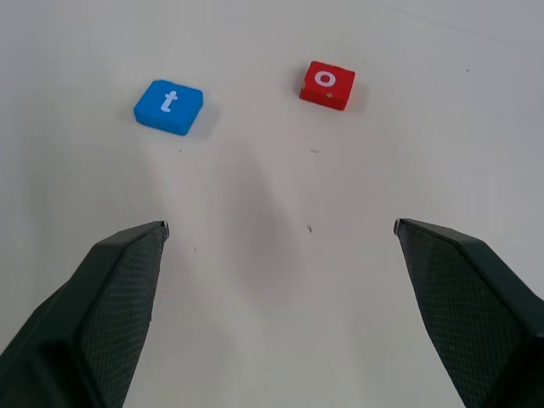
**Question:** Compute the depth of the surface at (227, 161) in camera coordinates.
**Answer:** 19.5 centimeters

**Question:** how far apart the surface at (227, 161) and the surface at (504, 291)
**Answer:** 15.4 centimeters

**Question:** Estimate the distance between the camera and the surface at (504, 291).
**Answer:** 6.2 centimeters

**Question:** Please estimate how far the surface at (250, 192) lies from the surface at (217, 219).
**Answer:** 2.4 centimeters

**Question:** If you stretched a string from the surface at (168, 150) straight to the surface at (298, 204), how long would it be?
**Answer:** 8.2 centimeters

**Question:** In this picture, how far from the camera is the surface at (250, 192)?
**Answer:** 18.4 centimeters

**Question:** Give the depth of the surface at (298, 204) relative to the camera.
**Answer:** 18.1 centimeters

